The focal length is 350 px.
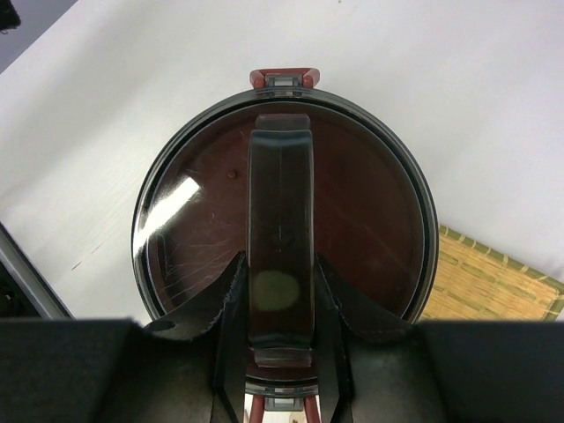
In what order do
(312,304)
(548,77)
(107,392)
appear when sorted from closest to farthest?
(107,392) < (312,304) < (548,77)

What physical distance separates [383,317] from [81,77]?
20.68 inches

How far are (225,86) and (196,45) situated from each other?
0.071 metres

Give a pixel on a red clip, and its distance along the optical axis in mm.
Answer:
(282, 77), 166 mm

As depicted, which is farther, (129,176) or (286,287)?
(129,176)

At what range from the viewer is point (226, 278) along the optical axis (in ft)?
0.367

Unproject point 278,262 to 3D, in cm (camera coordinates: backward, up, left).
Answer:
(-11.8, -1.6, 0.3)

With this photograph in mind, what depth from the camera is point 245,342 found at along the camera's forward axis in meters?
0.108

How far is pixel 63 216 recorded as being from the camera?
44.2 cm

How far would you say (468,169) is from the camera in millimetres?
391

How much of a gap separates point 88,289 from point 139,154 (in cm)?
18.1

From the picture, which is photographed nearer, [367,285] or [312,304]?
[312,304]

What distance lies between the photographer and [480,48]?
40.3 centimetres

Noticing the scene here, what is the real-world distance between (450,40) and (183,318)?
45.9cm

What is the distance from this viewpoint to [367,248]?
161mm

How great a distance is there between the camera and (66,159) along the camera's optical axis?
44.9cm

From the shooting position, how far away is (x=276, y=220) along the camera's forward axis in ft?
0.393

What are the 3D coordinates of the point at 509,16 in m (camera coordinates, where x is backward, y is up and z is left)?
(-0.403, 0.235, -0.265)
